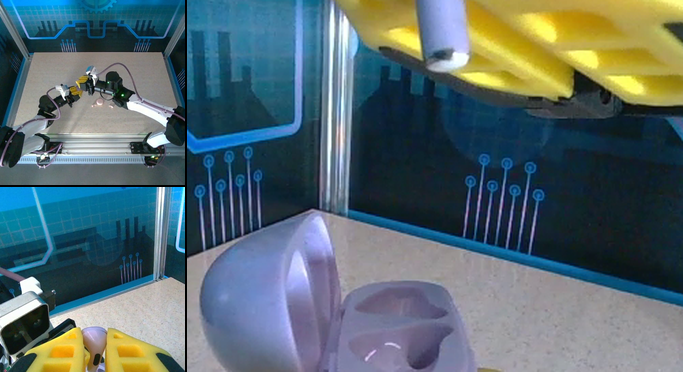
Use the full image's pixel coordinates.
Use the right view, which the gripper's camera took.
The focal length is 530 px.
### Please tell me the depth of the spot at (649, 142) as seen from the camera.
28.5 inches

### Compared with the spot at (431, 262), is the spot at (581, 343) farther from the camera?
no

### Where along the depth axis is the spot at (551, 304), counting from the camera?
26.0 inches

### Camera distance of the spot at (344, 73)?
35.2 inches

